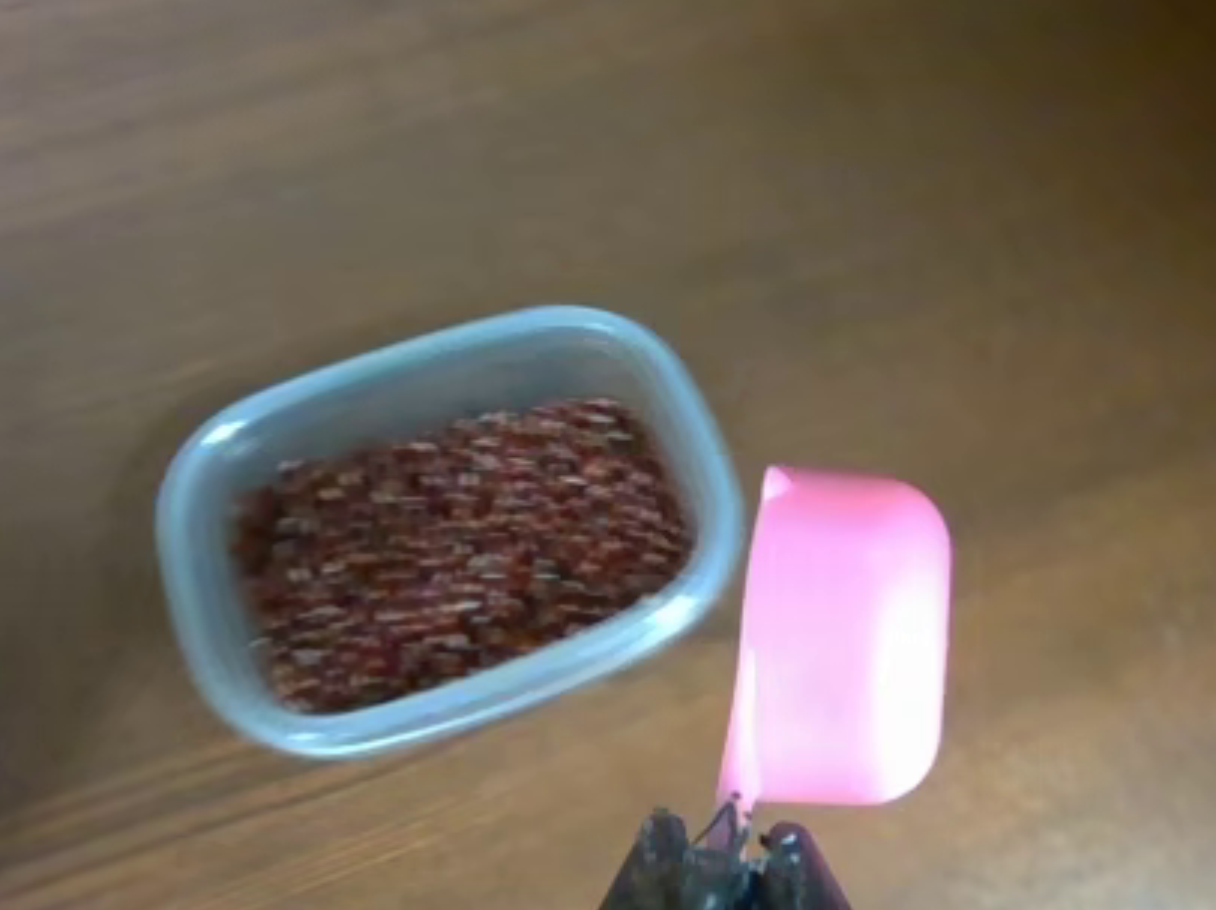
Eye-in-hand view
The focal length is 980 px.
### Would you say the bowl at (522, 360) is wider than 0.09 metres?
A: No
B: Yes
B

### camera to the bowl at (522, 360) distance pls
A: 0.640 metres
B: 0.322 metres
B

